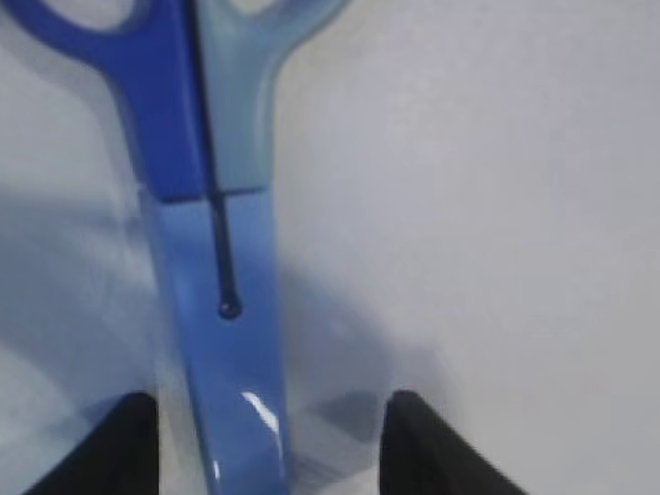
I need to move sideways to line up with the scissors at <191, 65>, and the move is 0.5 inches to the left.
